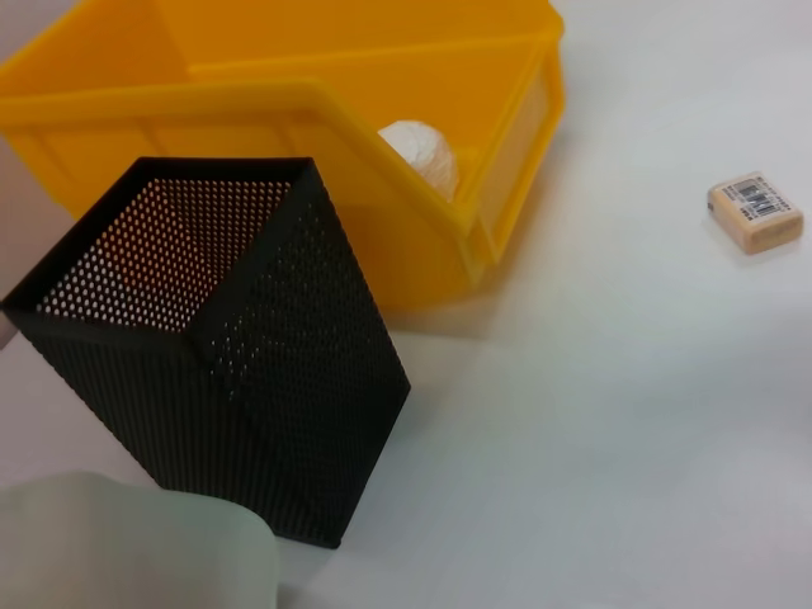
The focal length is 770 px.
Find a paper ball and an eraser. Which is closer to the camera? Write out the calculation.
Paper ball: pixel (419, 152), depth ≈ 33.6 cm
Eraser: pixel (755, 213), depth ≈ 29.6 cm
Comparison: 29.6 < 33.6
Closer to the camera: eraser
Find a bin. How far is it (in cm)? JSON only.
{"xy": [317, 114], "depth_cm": 25.1}
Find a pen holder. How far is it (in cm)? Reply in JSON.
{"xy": [216, 381], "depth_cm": 20.2}
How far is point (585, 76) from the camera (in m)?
0.426
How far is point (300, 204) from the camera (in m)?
0.224
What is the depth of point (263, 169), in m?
0.240
